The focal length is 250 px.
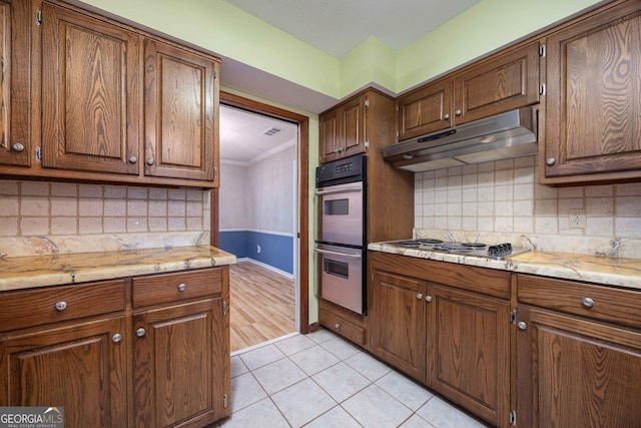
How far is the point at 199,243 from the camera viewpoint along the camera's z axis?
1832mm

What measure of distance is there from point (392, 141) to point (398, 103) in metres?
0.33

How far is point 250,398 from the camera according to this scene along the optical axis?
1566 mm

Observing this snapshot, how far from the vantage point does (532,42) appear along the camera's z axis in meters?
1.45

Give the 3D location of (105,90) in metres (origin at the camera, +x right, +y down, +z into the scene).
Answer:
(-1.11, -0.64, 1.29)

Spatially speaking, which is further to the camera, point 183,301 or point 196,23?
point 196,23

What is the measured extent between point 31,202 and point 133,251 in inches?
21.1

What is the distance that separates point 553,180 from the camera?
54.6 inches

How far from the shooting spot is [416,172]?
233 cm

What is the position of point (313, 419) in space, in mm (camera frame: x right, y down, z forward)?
(-36, 1145, 1398)

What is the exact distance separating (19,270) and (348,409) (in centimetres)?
172

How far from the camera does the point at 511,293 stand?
123cm

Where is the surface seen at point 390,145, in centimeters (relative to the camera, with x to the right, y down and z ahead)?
(56, -55, 201)

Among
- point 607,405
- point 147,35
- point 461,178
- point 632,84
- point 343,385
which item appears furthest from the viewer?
point 461,178

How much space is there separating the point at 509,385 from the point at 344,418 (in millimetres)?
869

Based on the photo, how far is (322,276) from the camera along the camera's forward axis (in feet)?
7.91

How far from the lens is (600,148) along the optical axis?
125 cm

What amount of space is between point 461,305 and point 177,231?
6.14ft

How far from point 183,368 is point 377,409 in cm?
110

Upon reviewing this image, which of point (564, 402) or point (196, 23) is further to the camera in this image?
point (196, 23)

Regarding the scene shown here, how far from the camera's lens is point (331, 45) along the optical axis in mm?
2053

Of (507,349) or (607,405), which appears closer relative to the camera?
(607,405)

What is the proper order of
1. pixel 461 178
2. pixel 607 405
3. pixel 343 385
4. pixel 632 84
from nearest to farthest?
pixel 607 405 < pixel 632 84 < pixel 343 385 < pixel 461 178
